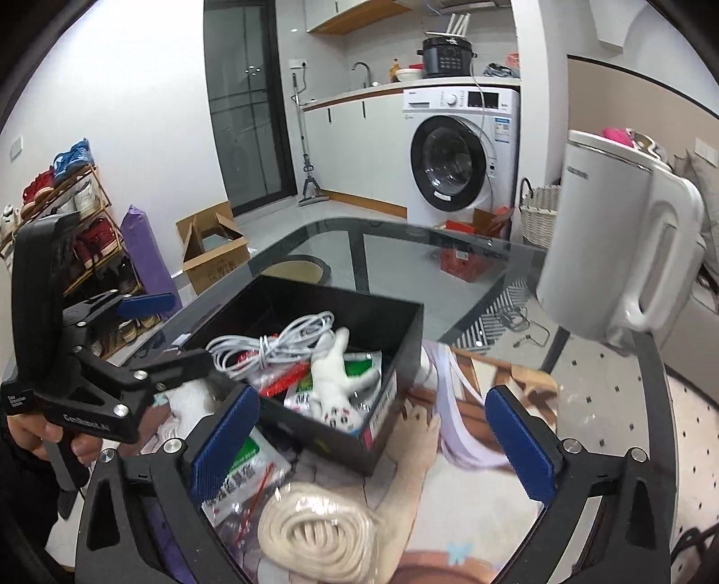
The distance between the lens and the printed mat at 472,517 is 141 mm.
Measured from the camera, the surface at 452,193 is 1164 mm away.
The distance between the camera and the surface at 426,410 comes out to 216 mm.
From the look of it, the surface at 499,479 is 160 mm from the camera.
Between the surface at 152,342 and the surface at 569,249, the nearer to the camera turns out to be the surface at 569,249.
From where the picture was taken, the surface at 314,453 is about 186 mm away.
The distance separating the printed mat at 472,517 and the surface at 499,479 is roughly 36 mm.
Between the surface at 314,453 and the surface at 452,193, the distance is 1249 mm.
